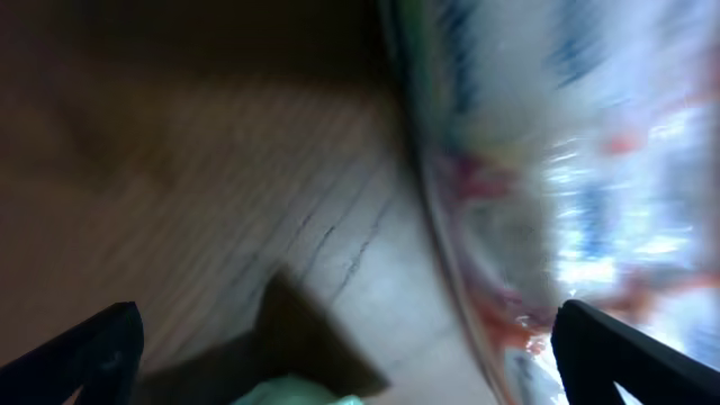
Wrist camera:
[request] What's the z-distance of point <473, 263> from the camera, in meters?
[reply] Estimated at 0.159m.
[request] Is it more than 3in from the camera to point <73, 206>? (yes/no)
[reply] Yes.
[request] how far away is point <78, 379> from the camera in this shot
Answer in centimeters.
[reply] 7.0cm, roughly.
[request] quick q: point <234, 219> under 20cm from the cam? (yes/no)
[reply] Yes.
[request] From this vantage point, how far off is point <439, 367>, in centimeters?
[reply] Estimated at 18.2cm.
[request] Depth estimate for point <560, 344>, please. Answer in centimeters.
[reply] I'd say 9.0cm.
